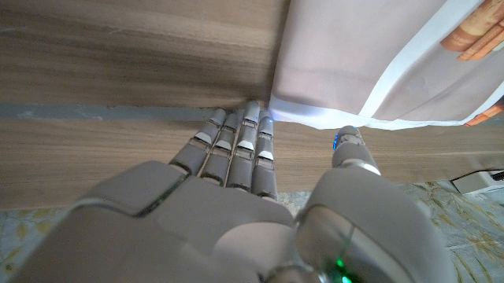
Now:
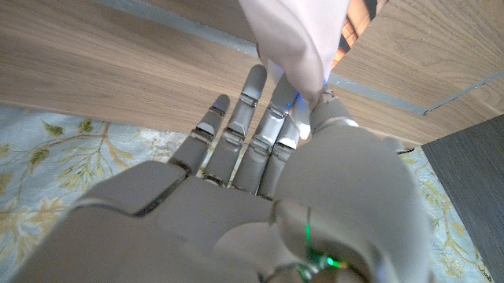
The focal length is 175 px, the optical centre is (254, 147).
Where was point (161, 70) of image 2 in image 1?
[298, 152]
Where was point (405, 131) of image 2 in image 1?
out of view
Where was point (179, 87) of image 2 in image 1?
[307, 161]
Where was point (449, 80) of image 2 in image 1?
out of view
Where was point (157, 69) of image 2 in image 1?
[296, 153]
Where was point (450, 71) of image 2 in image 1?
out of view
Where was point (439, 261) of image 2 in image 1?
out of view
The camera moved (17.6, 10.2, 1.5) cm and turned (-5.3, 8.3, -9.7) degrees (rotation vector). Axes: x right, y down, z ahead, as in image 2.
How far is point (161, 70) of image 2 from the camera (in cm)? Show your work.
In image 1: (298, 152)
Lens distortion: small, but non-square pixels can throw off triangulation
Depth by eye ≈ 27.4 cm
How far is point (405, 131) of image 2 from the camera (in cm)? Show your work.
In image 1: out of view, so can't triangulate
Depth by eye ≈ 49.5 cm
